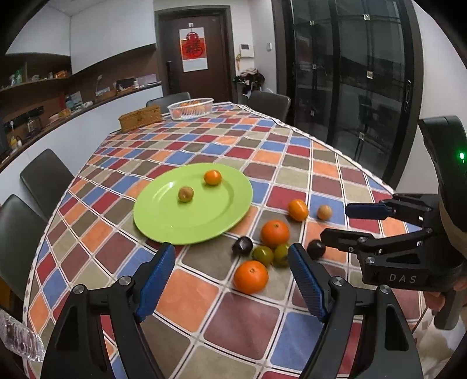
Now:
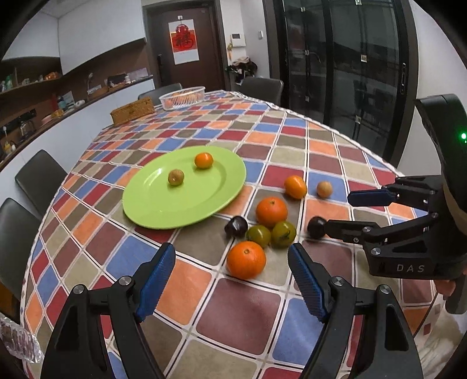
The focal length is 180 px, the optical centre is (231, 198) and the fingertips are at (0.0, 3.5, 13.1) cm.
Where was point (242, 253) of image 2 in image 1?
[248, 271]
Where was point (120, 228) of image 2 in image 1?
[131, 239]
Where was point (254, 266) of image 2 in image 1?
[257, 282]
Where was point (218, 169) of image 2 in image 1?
[226, 188]
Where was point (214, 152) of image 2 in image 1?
[223, 170]
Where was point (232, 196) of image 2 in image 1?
[239, 217]
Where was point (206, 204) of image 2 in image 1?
[215, 223]
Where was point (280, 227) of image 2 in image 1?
[282, 248]
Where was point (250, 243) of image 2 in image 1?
[255, 263]
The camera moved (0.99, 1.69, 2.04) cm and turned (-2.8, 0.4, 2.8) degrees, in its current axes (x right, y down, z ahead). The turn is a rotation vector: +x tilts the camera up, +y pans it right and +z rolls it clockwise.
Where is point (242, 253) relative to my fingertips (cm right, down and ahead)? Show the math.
Same point in image 1: (248, 271)
Lens distortion: small
With the camera's turn undone = (248, 271) rotated by (2.8, -0.4, -2.8) degrees = (250, 260)
Disparity in x = 250 - 242 = 8 px, too small to triangulate
Depth by eye ≈ 16.6 cm
Right of the camera ≈ 1.1 cm
Down from the camera ≈ 5.3 cm
From the fingertips = (right, down, depth) - fingertips = (1.1, 5.3, 16.6) - (0.0, 3.5, 13.1) = (1.1, 1.8, 3.5) cm
Would the fingertips close on that exact spot? no
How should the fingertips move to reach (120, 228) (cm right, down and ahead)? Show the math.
Same point in image 1: (131, 239)
Lens distortion: too large to triangulate
Depth by eye ≈ 24.8 cm
Right of the camera ≈ -18.0 cm
Down from the camera ≈ 4.9 cm
From the fingertips = (right, down, depth) - fingertips = (-18.0, 4.9, 24.8) - (0.0, 3.5, 13.1) = (-18.0, 1.4, 11.7) cm
Would the fingertips close on that exact spot? no
